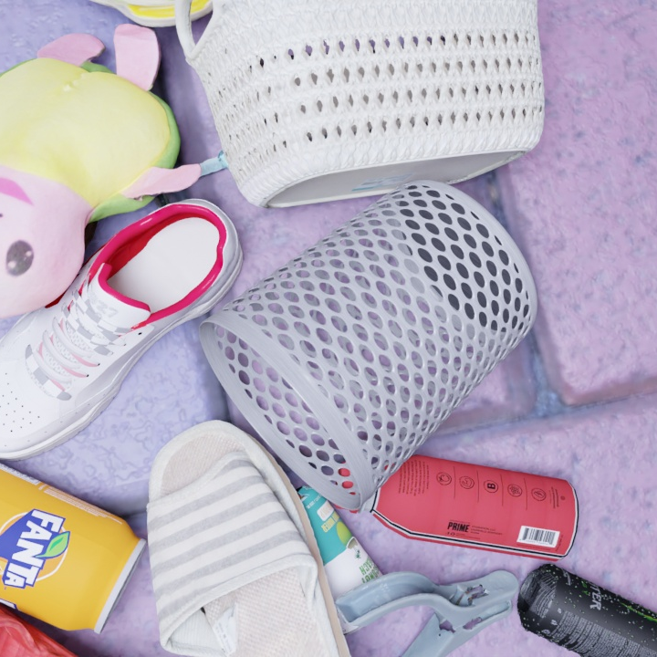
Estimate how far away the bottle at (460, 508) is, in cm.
62.3
